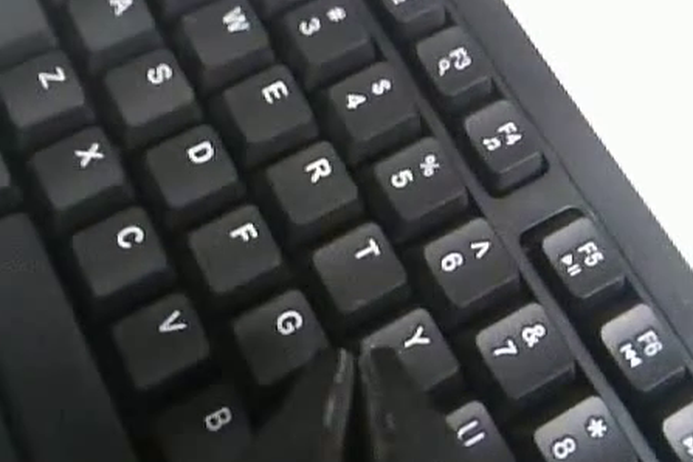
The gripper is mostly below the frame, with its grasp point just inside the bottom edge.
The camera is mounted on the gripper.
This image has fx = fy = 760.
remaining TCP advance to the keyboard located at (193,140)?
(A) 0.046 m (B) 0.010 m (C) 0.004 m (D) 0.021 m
(A)
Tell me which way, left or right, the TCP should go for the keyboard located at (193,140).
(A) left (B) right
(A)
